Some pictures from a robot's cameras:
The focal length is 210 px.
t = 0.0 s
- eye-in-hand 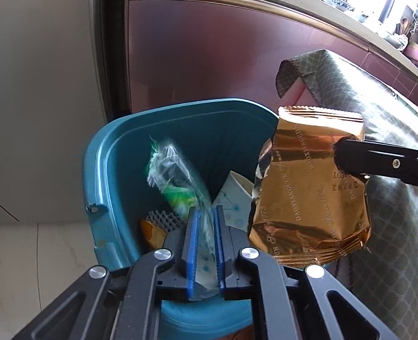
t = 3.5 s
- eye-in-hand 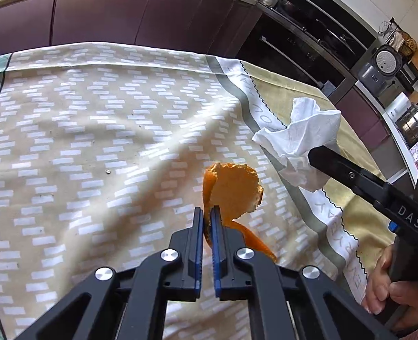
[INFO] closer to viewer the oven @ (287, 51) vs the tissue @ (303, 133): the tissue
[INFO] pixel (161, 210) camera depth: 14 cm
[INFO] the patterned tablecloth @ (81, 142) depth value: 14 cm
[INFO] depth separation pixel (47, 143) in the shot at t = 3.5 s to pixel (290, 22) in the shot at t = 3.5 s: 100 cm
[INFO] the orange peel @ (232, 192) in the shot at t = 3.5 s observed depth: 13 cm
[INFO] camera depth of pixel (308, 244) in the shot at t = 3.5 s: 18 cm
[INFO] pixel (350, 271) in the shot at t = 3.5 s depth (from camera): 19 cm
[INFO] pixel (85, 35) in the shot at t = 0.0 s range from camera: 23 cm
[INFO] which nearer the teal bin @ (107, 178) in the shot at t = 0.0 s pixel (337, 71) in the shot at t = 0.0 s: the teal bin @ (107, 178) in the shot at t = 0.0 s
